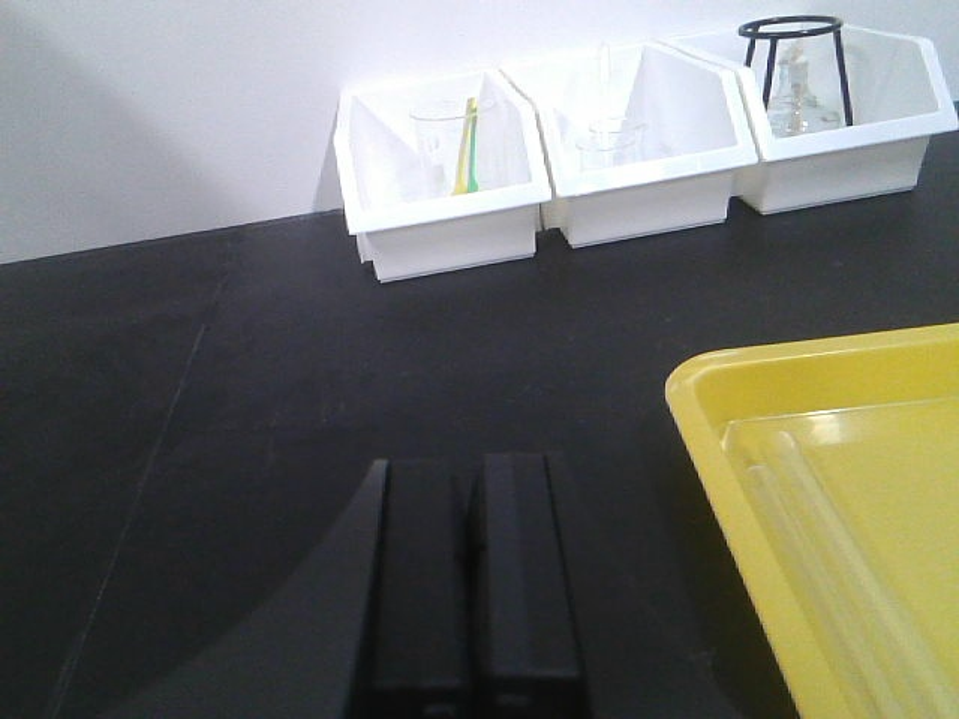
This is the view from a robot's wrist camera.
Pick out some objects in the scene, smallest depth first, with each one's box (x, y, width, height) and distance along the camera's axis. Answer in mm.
1. yellow plastic tray: [667, 324, 292, 395], 348 mm
2. white plastic bin: [334, 72, 217, 210], 564 mm
3. white plastic bin: [668, 25, 290, 189], 611 mm
4. white plastic bin: [503, 43, 254, 204], 633 mm
5. clear glass beaker: [409, 97, 85, 101], 734 mm

